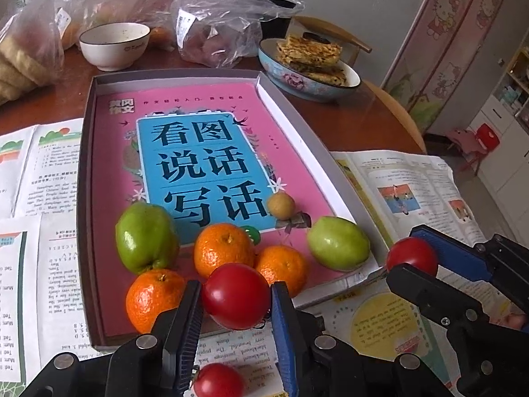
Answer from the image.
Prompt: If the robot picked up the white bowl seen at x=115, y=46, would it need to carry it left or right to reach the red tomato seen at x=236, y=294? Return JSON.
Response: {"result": "right"}

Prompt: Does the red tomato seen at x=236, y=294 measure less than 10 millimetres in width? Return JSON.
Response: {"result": false}

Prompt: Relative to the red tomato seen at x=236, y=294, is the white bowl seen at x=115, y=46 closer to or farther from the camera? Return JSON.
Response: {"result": "farther"}

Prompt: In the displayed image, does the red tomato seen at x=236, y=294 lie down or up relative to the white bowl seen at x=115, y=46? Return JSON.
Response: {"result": "down"}

